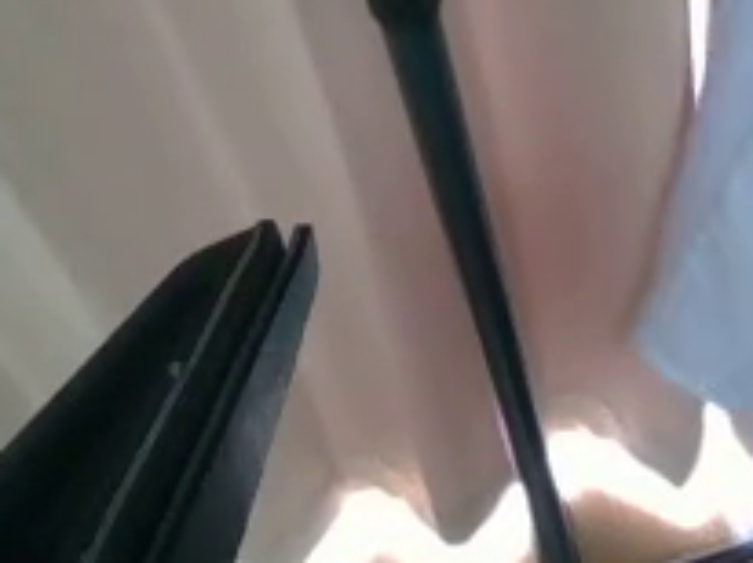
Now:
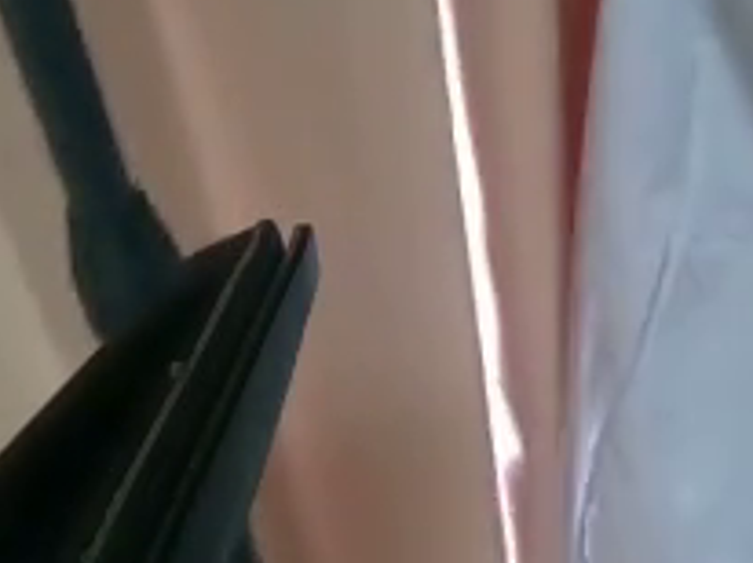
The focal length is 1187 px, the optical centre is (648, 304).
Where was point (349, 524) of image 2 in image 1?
[546, 183]
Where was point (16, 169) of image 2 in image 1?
out of view
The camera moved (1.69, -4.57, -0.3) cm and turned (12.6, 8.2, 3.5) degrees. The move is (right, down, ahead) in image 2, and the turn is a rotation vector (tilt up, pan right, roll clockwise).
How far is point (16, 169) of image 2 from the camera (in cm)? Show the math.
Match in image 1: out of view, so can't triangulate
Estimated depth ≈ 50.0 cm
